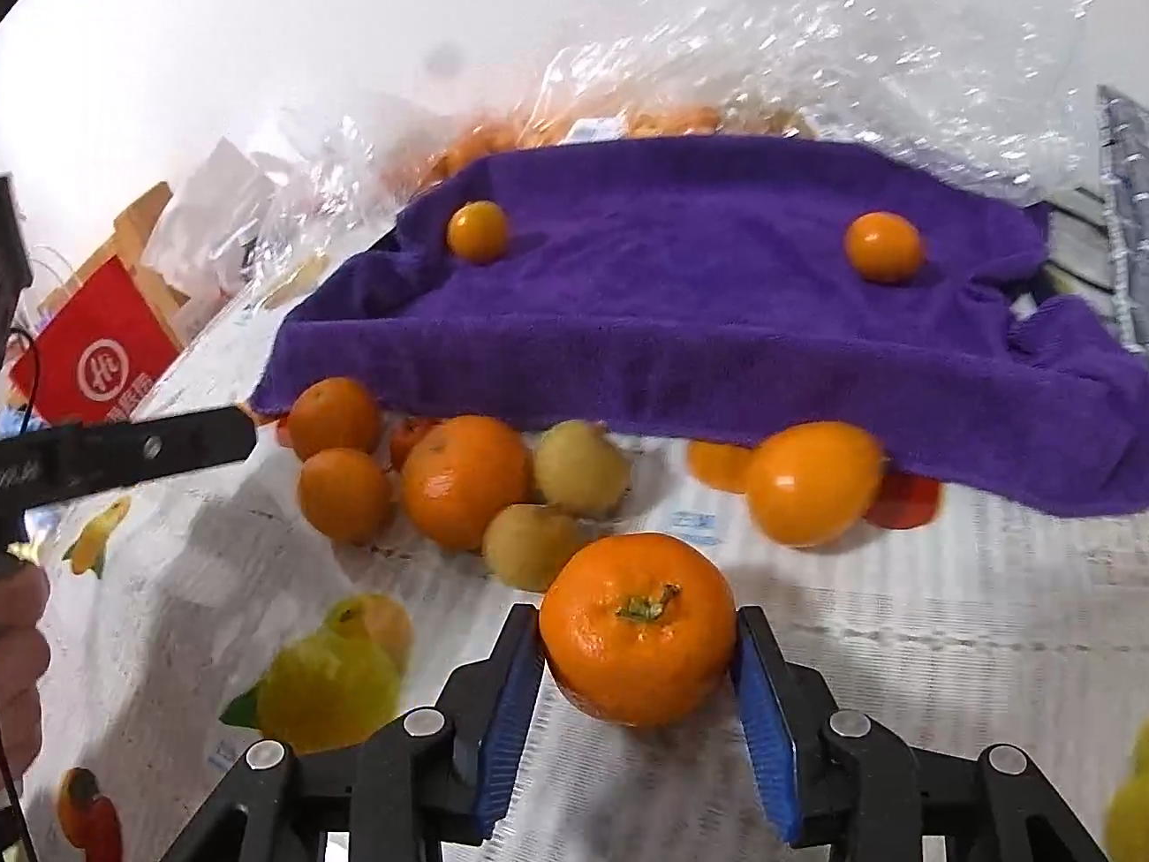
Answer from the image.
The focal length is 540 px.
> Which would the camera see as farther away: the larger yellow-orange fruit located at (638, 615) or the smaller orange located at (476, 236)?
smaller orange
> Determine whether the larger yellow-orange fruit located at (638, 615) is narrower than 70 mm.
Yes.
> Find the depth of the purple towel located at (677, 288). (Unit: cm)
22.7
